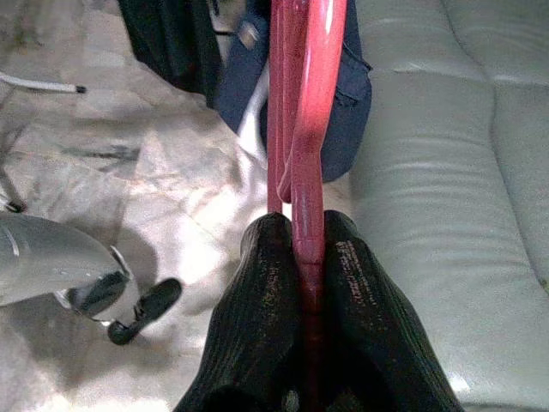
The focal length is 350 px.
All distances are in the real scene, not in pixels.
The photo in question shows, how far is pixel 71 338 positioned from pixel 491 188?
0.873 m

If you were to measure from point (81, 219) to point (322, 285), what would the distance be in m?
0.996

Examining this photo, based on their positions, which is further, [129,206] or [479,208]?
[129,206]

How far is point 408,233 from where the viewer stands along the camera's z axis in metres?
0.458

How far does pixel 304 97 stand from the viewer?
0.069 m

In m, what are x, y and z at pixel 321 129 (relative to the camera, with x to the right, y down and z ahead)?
(0.010, -0.015, 0.072)

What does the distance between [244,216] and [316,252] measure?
0.843 m

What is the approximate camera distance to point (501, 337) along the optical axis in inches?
15.22

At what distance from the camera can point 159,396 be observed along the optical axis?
70.5 centimetres

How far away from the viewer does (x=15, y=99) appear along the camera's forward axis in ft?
3.902

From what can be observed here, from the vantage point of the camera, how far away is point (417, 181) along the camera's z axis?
0.496m

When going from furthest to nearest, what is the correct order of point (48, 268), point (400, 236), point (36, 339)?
point (36, 339), point (400, 236), point (48, 268)

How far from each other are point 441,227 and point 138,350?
659 millimetres

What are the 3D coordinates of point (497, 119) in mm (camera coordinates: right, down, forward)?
(383, -141, 592)

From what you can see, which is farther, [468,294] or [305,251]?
[468,294]

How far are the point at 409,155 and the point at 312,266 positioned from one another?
500 millimetres

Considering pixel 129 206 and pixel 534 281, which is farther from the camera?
pixel 129 206

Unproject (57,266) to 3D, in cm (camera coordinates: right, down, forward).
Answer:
(-24.0, 7.1, 38.3)

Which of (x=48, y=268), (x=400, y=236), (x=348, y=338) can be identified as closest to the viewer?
(x=348, y=338)

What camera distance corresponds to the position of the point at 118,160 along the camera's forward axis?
3.325 feet

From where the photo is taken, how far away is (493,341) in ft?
1.263

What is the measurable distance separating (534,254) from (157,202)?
81.4 centimetres

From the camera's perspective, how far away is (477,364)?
0.374m
